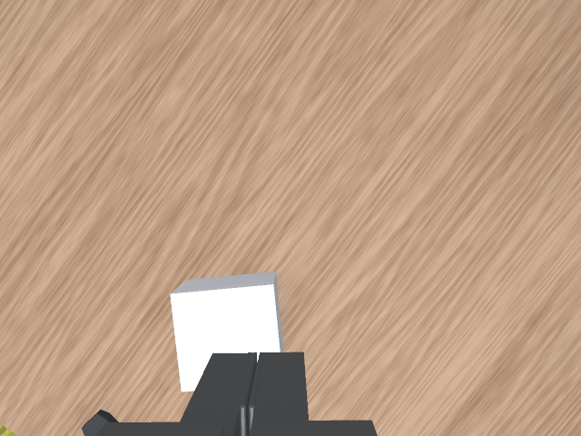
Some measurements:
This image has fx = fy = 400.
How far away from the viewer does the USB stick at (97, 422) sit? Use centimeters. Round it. 26 cm.
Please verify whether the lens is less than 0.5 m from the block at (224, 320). Yes.
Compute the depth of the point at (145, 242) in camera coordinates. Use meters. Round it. 0.26 m.
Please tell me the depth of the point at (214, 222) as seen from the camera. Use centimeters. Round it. 26 cm.
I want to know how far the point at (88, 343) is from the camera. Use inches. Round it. 10 in.
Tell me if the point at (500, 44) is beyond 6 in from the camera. Yes.
